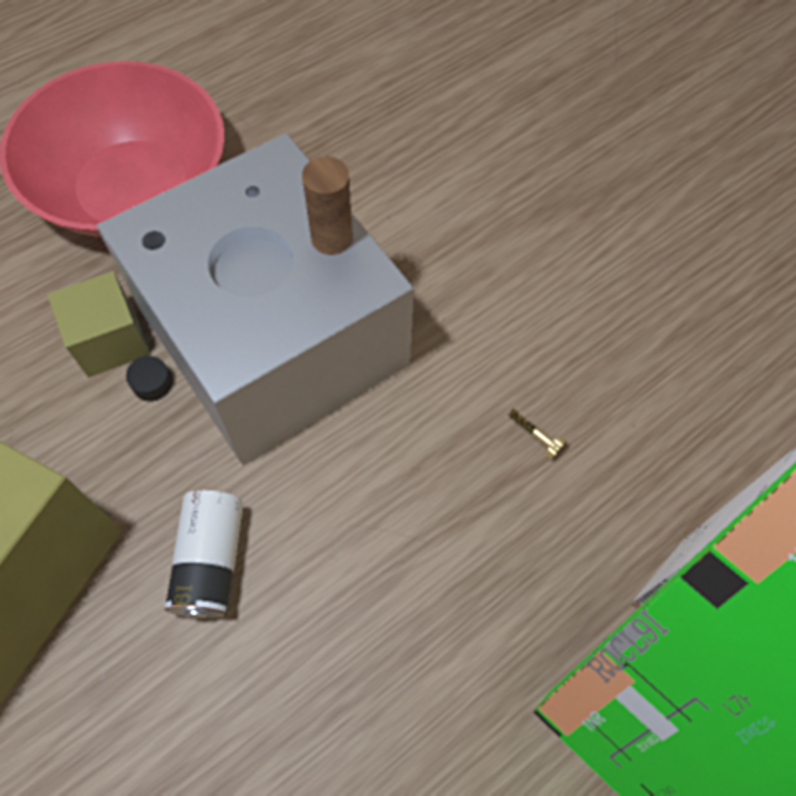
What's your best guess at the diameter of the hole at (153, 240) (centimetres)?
1.0
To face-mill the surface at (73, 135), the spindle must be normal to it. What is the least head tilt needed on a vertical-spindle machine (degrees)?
47
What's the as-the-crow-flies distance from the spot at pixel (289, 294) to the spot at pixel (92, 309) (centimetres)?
10.6
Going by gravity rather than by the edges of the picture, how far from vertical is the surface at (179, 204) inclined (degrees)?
90
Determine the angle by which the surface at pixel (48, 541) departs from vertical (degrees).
0
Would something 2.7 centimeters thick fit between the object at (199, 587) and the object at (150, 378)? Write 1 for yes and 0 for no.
1
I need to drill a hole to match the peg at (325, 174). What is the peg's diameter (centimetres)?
1.9
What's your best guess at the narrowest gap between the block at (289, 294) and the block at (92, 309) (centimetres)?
0.3
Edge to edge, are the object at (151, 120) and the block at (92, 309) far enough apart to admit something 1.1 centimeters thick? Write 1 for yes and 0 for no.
1
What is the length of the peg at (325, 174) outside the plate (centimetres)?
4.1
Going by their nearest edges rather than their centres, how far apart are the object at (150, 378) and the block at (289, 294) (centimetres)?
0.5
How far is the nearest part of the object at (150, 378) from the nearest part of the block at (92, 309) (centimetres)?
0.6
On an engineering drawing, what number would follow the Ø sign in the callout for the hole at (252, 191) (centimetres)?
0.7
